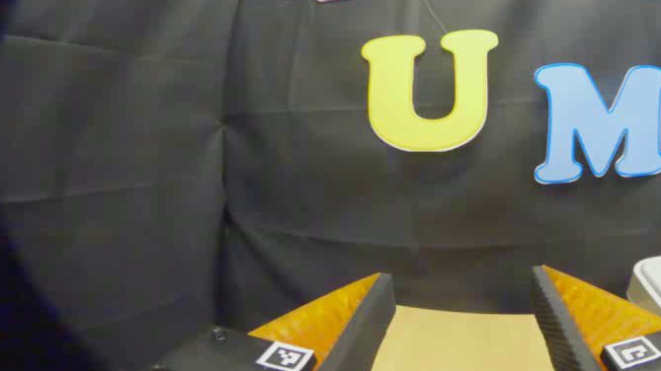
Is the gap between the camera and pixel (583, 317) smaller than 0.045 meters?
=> no
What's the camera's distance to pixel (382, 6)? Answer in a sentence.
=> In this image, the depth of pixel (382, 6) is roughly 0.652 meters.
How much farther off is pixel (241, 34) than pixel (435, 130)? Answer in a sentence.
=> The camera's distance to pixel (241, 34) is greater than its distance to pixel (435, 130) by 0.273 meters.
